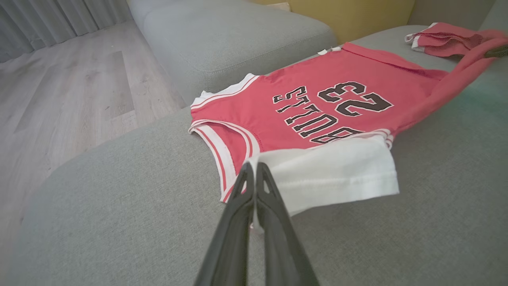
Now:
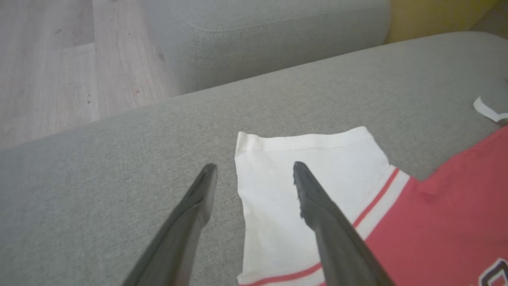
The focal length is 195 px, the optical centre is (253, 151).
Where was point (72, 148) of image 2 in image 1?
[150, 124]
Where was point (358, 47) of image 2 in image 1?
hidden
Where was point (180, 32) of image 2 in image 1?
[196, 76]
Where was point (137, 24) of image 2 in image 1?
[163, 92]
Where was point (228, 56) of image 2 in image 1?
[227, 83]
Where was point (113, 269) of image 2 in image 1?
[180, 151]
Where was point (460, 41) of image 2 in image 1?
[378, 35]
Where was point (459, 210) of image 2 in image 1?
[356, 100]
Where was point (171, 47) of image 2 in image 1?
[192, 88]
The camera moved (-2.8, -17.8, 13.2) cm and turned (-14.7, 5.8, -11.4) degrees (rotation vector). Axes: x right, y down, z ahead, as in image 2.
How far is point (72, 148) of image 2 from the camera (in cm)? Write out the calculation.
Match in image 1: (150, 124)
Lens distortion: too large to triangulate
Estimated depth: about 18.6 cm
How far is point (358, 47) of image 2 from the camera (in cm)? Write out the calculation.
Match in image 1: hidden, so can't triangulate
Estimated depth: about 47.9 cm
